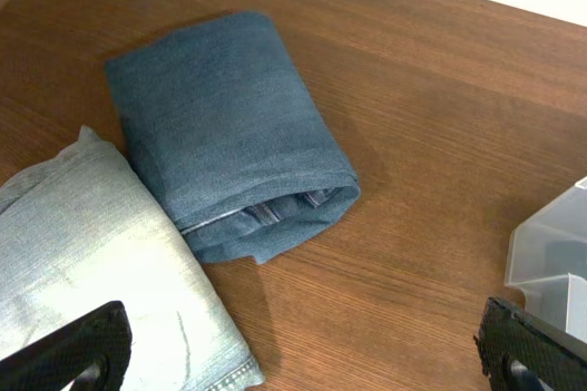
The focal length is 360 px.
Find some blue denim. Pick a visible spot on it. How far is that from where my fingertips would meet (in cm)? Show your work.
Where the fingertips would meet: pixel (304, 319), depth ≈ 9.5 cm
Blue denim: pixel (242, 166), depth ≈ 31.4 cm
Forward = object depth - fingertip depth = 31.4 - 9.5 = 21.9 cm
Right of the fingertips ≈ -5.6 cm
Down from the fingertips ≈ -5.5 cm
Total distance = √(forward² + right² + down²) = √(21.9² + (-5.6)² + (-5.5)²) = 23.3 cm
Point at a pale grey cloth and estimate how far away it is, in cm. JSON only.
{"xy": [78, 246], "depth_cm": 28.8}
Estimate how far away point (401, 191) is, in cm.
37.7
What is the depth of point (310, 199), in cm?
34.4
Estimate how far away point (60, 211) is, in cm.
29.7
